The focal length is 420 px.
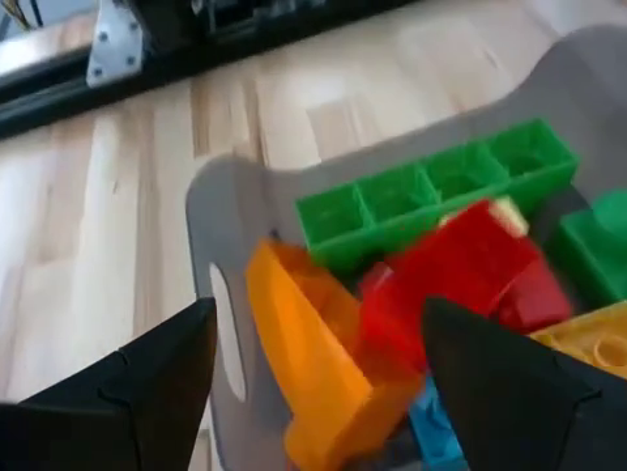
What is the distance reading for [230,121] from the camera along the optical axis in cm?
31.4

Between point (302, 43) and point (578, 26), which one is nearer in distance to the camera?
point (578, 26)

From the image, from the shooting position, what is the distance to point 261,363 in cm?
21.4

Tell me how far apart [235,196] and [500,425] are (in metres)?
0.137

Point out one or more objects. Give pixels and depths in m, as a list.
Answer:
- orange brick (311,347): 0.161 m
- long green brick (435,190): 0.199 m
- grey tray (204,208): 0.173 m
- red brick (469,267): 0.155 m

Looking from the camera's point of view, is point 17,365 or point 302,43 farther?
point 302,43

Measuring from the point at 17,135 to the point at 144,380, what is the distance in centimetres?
39.9

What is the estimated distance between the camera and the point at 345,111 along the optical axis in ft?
0.972

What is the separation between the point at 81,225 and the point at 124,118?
0.105m

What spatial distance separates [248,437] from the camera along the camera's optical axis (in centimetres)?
19.6

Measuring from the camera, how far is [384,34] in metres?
0.330

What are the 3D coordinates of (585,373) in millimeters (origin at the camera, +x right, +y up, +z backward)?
(42, -22, -68)

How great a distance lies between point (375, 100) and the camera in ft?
0.972

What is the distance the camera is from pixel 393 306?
15.1 centimetres

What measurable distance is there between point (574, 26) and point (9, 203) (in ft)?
1.416

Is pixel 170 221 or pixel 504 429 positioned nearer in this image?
pixel 504 429

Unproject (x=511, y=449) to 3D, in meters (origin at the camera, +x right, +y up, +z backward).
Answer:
(0.034, -0.037, -0.074)

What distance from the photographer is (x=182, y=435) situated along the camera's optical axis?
79 mm
